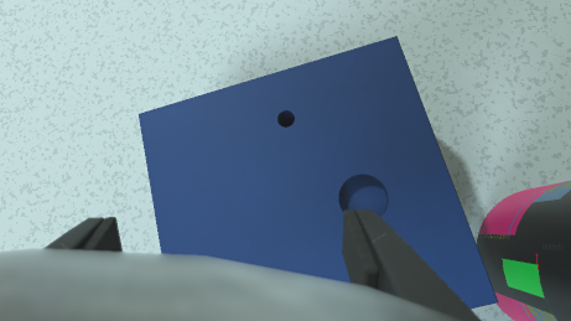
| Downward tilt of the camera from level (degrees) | 78 |
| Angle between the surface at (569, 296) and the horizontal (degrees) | 90 |
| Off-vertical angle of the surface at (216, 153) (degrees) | 90 |
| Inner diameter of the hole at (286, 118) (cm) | 0.7 |
